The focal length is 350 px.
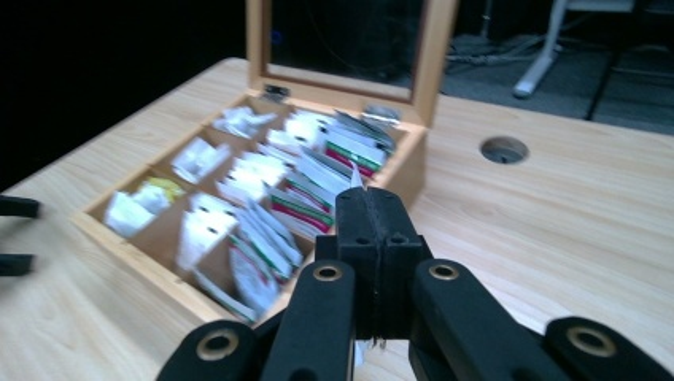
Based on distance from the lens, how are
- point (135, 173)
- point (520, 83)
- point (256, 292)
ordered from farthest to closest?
point (520, 83), point (135, 173), point (256, 292)

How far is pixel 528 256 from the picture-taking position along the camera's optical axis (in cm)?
28.4

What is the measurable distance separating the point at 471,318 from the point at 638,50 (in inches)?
89.57

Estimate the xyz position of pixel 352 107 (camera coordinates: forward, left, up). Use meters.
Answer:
(0.345, -0.016, 0.083)

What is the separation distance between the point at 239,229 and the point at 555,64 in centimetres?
194.4

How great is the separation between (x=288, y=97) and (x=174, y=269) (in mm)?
212

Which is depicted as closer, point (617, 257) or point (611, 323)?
point (611, 323)

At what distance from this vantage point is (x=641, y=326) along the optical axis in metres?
0.234

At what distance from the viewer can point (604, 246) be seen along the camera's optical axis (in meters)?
0.279

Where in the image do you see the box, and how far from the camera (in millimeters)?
(145, 259), 247 millimeters

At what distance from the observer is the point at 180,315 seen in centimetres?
29.4

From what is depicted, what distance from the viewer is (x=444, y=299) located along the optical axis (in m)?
0.061

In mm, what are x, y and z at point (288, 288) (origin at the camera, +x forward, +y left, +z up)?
(211, 29, -60)

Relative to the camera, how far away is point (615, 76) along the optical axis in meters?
1.538

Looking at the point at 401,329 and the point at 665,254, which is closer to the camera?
the point at 401,329

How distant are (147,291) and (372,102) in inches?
10.84

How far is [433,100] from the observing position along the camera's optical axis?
30.3 centimetres

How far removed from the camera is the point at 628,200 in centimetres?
30.7

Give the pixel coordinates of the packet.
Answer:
(355, 178)
